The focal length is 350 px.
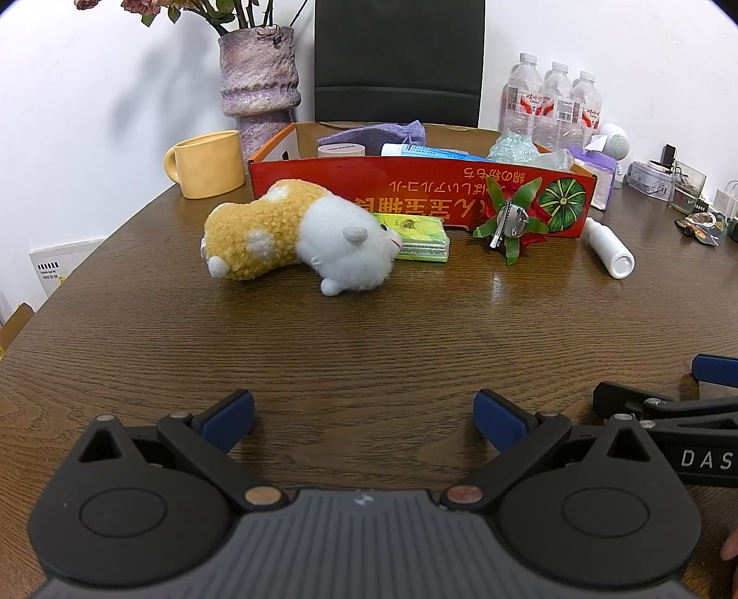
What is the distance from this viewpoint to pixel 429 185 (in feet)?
0.91

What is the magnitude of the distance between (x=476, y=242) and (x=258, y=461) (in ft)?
0.83

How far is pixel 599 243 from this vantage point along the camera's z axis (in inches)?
10.71

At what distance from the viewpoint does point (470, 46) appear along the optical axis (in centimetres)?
38.6

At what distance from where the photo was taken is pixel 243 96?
0.43m

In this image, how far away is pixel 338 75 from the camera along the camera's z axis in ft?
1.40

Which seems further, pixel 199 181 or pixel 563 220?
pixel 199 181

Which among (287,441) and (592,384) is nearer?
(287,441)

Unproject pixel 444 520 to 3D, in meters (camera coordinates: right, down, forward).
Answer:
(0.013, 0.037, 0.051)

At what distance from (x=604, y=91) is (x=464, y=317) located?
702 mm

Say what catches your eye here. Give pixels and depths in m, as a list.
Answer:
- plush toy [300, 239]: 0.227 m
- green packet [422, 237]: 0.255 m

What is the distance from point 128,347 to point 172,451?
15.4cm

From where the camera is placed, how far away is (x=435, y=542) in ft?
0.15

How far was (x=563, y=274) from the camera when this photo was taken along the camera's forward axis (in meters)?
0.26

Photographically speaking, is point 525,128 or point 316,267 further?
point 525,128

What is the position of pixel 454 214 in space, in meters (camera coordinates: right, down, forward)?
(0.078, -0.087, 0.297)

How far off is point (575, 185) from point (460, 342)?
0.22m

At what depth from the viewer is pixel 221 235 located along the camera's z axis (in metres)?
0.21
